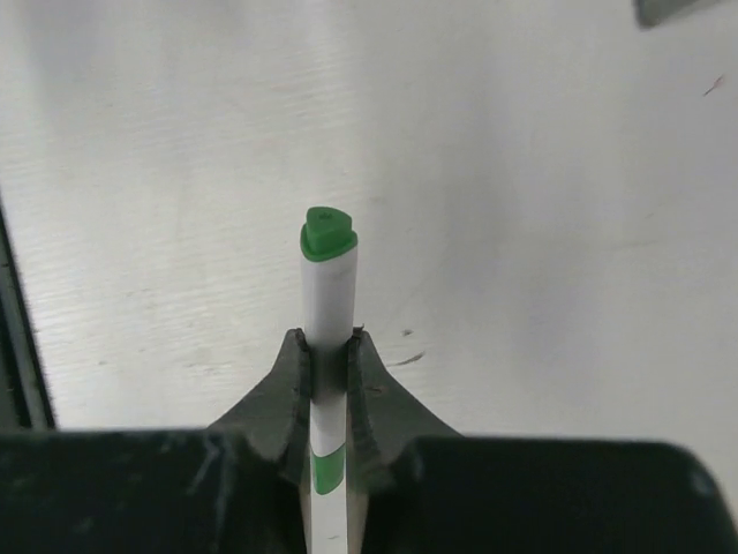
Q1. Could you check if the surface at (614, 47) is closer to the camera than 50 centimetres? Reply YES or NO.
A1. YES

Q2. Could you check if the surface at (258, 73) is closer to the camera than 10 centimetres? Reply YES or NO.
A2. NO

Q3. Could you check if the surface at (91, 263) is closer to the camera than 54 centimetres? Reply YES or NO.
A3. YES

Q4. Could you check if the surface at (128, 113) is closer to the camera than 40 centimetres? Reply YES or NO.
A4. YES

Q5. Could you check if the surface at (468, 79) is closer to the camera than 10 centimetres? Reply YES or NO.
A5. NO

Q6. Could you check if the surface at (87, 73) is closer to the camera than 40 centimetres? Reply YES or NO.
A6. YES

